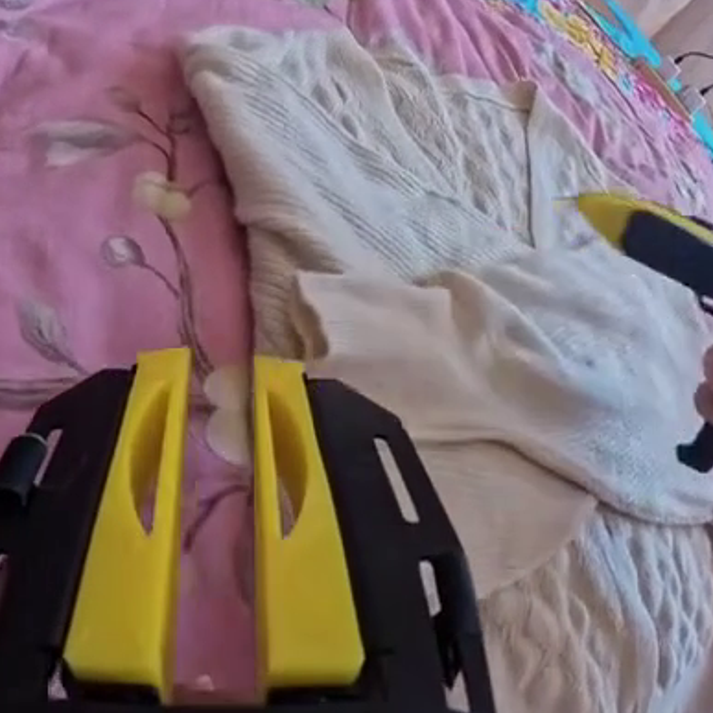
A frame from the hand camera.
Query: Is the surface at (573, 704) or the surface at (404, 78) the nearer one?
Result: The surface at (573, 704).
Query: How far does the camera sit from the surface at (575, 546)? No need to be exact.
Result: 24 centimeters.
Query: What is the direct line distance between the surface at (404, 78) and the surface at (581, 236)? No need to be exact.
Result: 19 centimeters.
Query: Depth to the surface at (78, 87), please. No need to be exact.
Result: 20 centimeters.
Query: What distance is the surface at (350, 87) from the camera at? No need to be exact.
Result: 32 centimeters.
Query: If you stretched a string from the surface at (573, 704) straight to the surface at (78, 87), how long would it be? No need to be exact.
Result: 38 centimeters.
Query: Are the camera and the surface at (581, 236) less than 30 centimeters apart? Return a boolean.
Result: False
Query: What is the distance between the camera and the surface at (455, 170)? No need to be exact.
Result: 34 centimeters.
